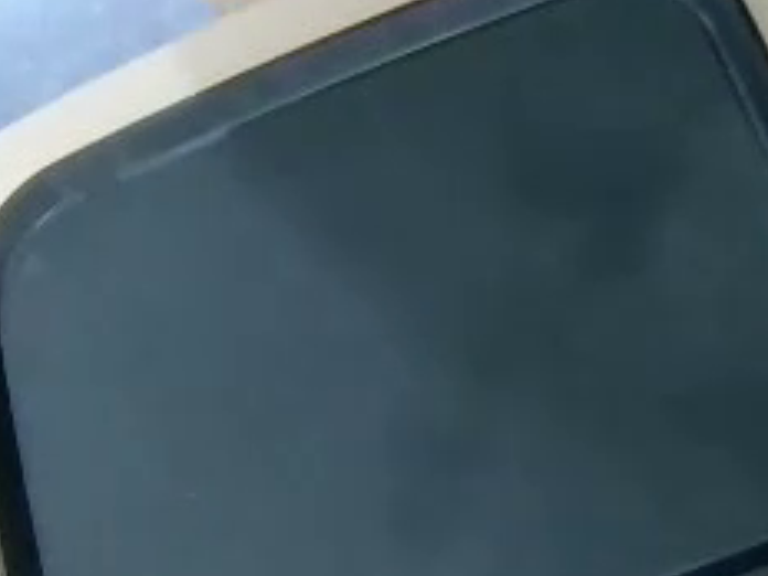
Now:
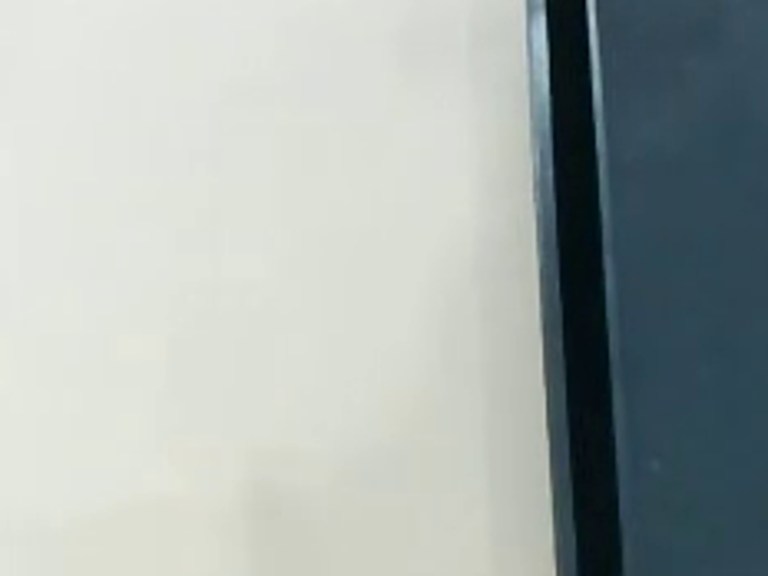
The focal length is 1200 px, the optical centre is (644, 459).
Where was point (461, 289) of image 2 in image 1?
out of view
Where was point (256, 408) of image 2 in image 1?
out of view
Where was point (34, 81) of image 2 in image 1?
out of view
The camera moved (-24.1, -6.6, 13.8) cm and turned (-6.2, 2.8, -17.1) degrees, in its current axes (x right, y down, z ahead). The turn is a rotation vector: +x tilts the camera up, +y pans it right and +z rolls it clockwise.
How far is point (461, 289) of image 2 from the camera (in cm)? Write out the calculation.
Same point in image 1: out of view, so can't triangulate
Depth ~ 28.1 cm
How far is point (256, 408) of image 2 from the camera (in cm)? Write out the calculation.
Same point in image 1: out of view, so can't triangulate
Depth ~ 27.6 cm
